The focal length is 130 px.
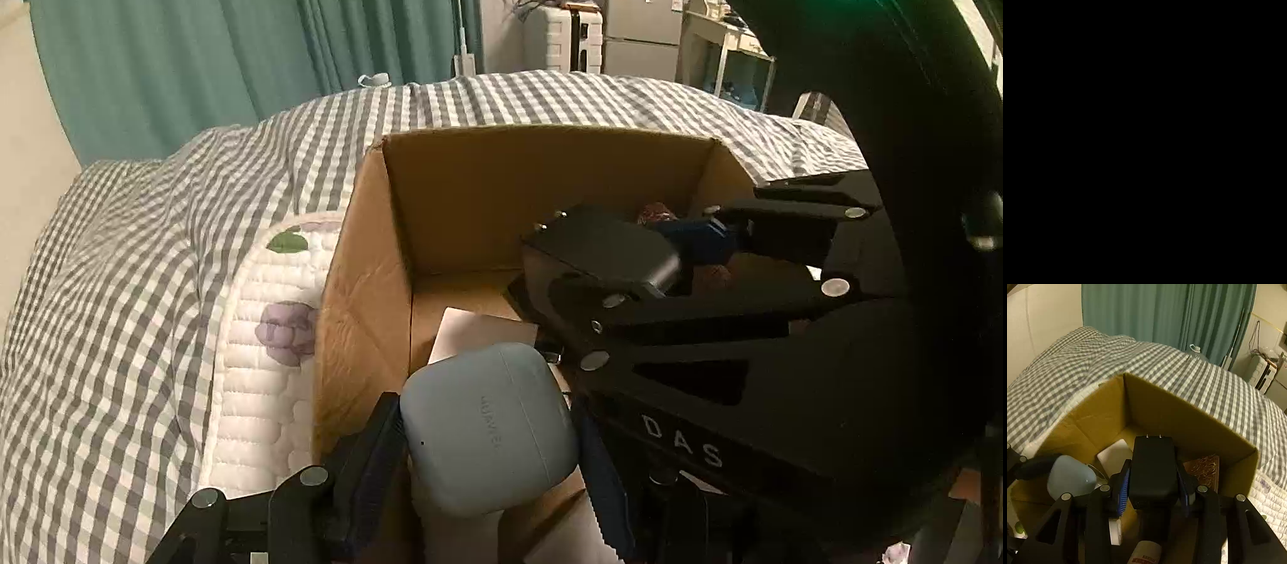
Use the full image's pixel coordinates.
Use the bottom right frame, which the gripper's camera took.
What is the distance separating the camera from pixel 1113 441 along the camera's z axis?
0.216 metres

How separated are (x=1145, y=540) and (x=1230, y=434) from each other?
0.166 m

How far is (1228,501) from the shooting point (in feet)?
0.205

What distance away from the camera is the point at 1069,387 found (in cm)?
26.7

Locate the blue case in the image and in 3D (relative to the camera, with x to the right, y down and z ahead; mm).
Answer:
[1072,478], at (-65, 45, 94)

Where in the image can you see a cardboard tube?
(1147, 553)

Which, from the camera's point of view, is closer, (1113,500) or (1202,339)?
(1113,500)

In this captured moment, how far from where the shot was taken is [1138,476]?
0.309ft

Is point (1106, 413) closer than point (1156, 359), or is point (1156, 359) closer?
point (1106, 413)

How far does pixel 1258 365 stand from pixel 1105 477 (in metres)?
1.675

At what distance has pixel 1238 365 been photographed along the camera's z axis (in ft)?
4.799

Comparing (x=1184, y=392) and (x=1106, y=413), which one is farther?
(x=1184, y=392)

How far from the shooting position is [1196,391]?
276 millimetres

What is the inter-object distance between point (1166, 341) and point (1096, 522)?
185.9 centimetres

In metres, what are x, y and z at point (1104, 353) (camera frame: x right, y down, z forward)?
(-0.136, -0.223, 0.362)

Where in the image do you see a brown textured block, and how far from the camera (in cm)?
[1203, 471], 14.1 cm

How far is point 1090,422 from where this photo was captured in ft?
0.512

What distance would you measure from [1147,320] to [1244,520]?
1442 millimetres

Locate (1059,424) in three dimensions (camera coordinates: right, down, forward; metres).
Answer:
(-0.091, 0.000, 0.117)

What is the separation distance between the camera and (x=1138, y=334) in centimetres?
106.2

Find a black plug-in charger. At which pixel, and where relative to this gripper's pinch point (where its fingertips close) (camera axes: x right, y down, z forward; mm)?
[1153,469], offset (-2, -6, -29)
